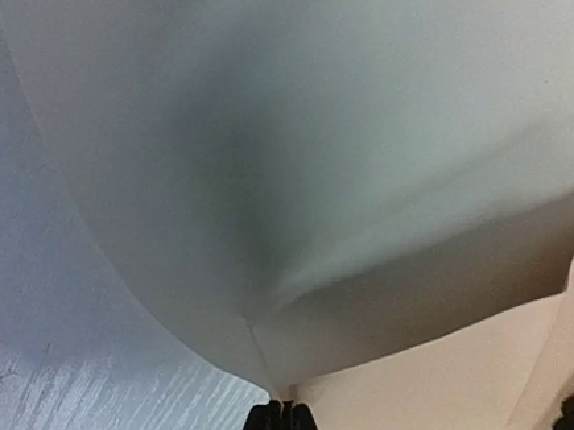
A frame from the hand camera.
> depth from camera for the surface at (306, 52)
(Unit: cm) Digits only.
10.3
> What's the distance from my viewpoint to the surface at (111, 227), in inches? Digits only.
3.8
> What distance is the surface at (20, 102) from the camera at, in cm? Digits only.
8.0
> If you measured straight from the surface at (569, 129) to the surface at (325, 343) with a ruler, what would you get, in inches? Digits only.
5.0
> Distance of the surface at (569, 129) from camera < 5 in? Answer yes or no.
no
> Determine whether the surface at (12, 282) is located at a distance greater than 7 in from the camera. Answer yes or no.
no
